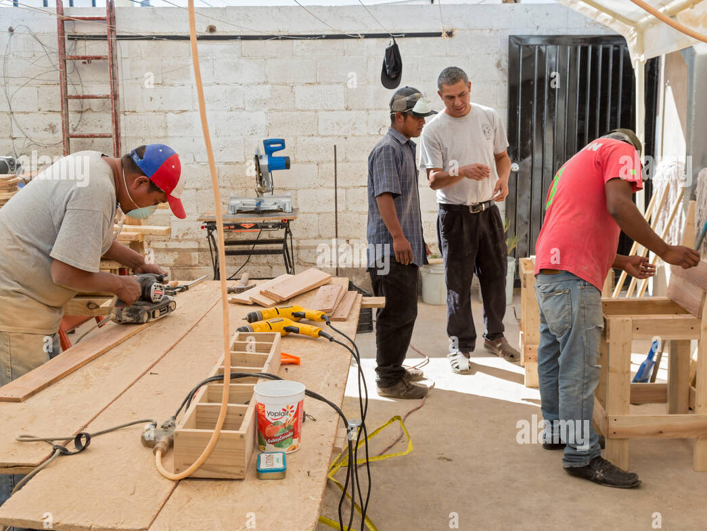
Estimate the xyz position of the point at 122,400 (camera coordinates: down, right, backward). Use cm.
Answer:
(43, -74, -230)

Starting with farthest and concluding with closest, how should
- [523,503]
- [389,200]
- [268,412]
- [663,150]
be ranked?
[663,150]
[389,200]
[523,503]
[268,412]

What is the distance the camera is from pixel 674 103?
568 centimetres

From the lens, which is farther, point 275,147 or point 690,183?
point 275,147

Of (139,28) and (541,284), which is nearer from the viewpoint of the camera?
(541,284)

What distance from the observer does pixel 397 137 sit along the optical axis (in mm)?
4398

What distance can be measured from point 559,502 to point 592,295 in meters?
0.94

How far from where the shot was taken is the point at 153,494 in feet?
5.59

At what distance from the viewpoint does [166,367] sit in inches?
104

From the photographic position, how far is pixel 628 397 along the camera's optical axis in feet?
11.3

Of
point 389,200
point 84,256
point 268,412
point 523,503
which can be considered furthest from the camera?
point 389,200

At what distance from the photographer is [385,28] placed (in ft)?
24.7

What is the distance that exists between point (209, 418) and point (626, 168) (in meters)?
2.14

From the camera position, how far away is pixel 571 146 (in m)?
7.59

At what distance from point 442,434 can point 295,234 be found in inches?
165

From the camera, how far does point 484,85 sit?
7.59m

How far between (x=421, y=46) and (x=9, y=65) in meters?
4.23

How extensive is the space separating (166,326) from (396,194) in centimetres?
171

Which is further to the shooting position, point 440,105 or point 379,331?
point 440,105

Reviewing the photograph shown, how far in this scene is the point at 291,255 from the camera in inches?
294

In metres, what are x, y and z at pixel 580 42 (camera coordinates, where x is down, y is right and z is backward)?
(-2.26, 2.30, -7.45)

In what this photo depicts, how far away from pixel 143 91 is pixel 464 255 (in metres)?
4.27

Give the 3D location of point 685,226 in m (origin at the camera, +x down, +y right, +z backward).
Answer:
(-0.20, 1.71, -3.75)
